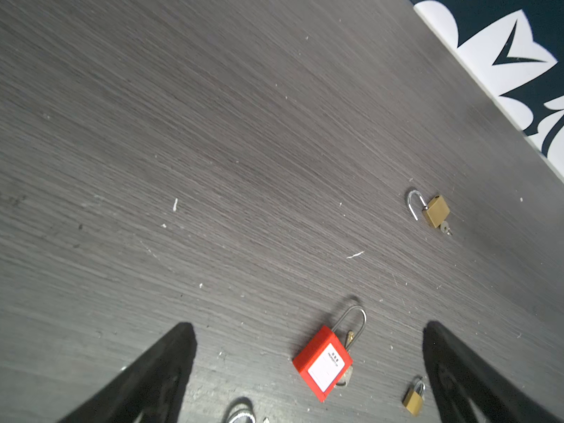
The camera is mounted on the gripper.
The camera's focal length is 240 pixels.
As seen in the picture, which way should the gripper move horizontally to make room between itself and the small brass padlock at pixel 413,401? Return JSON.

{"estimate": "left"}

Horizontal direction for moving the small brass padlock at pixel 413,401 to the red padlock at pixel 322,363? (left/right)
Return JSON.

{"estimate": "left"}

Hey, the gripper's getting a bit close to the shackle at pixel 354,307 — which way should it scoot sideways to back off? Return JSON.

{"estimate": "left"}

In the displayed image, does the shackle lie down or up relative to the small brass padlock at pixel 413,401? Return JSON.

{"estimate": "up"}

